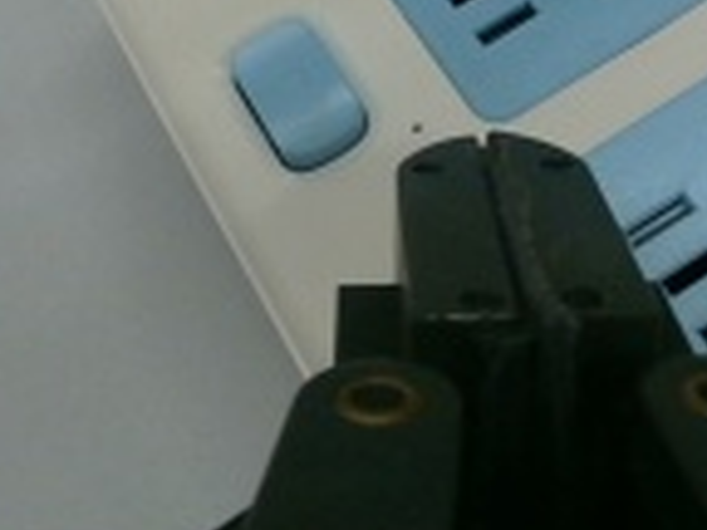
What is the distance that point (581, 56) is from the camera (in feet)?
0.39

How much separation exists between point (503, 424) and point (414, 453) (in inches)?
0.54

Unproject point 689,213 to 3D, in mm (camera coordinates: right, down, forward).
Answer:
(36, -6, 111)

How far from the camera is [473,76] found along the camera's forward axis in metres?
0.12

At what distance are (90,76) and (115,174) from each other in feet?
0.06

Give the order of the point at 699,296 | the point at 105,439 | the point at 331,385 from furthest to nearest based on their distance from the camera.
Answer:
the point at 105,439, the point at 699,296, the point at 331,385

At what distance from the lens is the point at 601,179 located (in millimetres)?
115

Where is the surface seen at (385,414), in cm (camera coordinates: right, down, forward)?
(0.2, 1.0, 7.3)

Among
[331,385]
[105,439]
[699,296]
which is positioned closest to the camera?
[331,385]

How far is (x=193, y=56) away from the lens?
0.426ft

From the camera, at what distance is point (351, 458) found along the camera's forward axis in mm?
66

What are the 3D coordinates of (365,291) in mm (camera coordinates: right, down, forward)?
(1, 2, 89)

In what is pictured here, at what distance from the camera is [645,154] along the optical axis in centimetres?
11.4

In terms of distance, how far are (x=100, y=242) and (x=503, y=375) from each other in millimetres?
95

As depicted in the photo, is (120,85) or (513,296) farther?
(120,85)

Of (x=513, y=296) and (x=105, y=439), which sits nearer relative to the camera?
(x=513, y=296)

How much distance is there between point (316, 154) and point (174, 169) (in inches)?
1.76

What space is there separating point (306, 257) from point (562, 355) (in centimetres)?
4.9

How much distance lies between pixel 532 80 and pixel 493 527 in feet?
0.19

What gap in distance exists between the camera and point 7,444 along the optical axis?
15.2 cm

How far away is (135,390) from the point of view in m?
0.15

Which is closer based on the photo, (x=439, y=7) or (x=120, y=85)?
(x=439, y=7)

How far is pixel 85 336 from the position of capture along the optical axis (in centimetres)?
15.4
